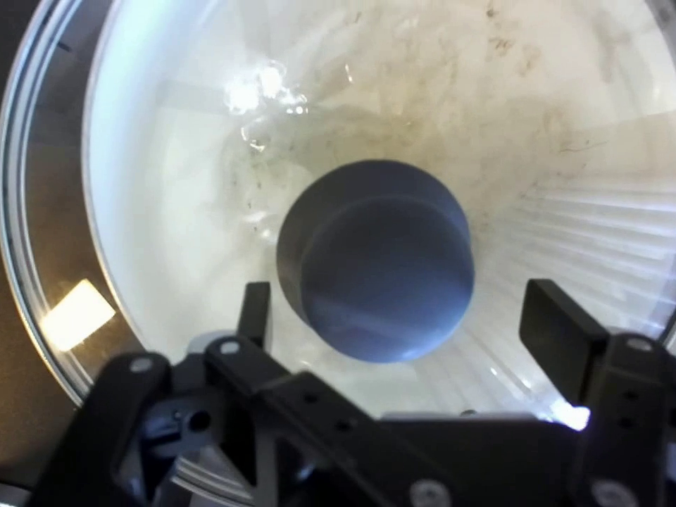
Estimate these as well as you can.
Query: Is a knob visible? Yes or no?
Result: Yes
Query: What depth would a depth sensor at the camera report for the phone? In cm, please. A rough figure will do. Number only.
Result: Not found
